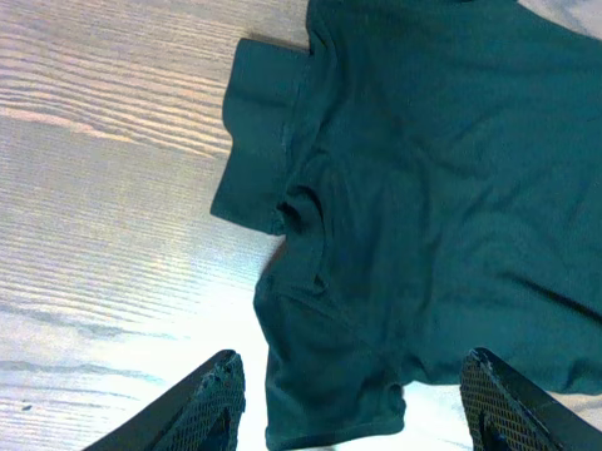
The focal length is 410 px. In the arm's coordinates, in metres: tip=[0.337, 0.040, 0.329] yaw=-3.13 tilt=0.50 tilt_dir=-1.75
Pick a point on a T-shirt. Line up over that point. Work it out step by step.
T-shirt: pixel (488, 187)
Spot straight below the gripper: (318, 268)
Offset right in the picture ≈ 0.186 m
Offset up in the picture ≈ 0.090 m
Picture right, in the arm's axes = (cos(yaw), sin(yaw)) = (cos(-3.13), sin(-3.13)) = (-1.000, -0.012)
Picture up, in the arm's axes = (-sin(yaw), cos(yaw)) = (0.012, -1.000)
Move = offset right · picture right + offset up · picture up = 0.186 · (-1.000, -0.012) + 0.090 · (0.012, -1.000) = (-0.185, -0.092) m
New position = tip + move = (0.337, 0.040) + (-0.185, -0.092) = (0.152, -0.052) m
Distance to move = √((-0.185)² + (-0.092)²) = 0.207 m
Lined up to begin with (within 0.02 m)? 0.207 ≥ 0.02, so no
